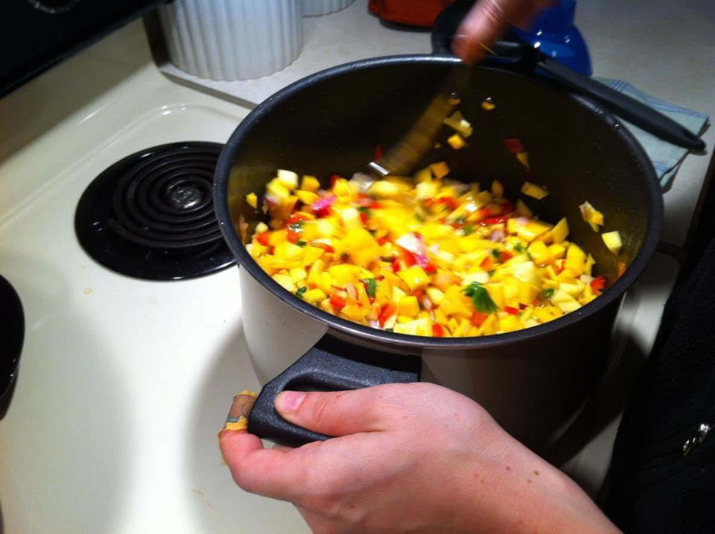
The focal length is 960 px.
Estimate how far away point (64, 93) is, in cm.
73.6
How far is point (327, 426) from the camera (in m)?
0.466
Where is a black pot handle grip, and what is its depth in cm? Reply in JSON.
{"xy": [326, 377], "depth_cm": 47.2}
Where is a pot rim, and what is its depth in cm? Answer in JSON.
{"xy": [428, 340], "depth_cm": 45.1}
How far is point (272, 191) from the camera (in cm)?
62.0
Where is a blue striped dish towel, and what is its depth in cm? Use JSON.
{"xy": [653, 143], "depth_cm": 67.4}
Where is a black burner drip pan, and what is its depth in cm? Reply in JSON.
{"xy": [156, 214], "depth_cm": 68.7}
